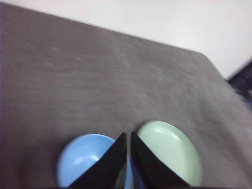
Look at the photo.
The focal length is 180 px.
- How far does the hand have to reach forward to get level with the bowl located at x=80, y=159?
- 19.0 cm in the pointing direction.
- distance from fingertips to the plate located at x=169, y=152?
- 41.8 cm, roughly.
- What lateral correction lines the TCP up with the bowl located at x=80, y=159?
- Approximately 9.9 cm to the left.
